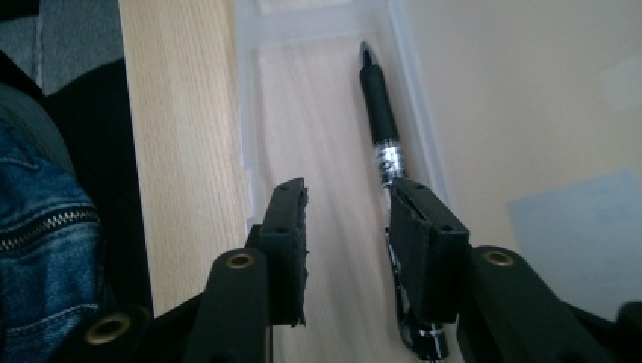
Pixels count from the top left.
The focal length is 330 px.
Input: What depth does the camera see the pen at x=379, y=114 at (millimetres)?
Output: 145 millimetres
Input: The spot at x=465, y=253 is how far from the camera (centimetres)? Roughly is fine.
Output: 7 centimetres
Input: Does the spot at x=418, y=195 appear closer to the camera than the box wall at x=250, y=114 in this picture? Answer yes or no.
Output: Yes
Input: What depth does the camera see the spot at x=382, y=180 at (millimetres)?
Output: 143 millimetres
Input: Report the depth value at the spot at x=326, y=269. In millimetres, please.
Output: 136 millimetres
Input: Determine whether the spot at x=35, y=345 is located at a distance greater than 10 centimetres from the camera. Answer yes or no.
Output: Yes
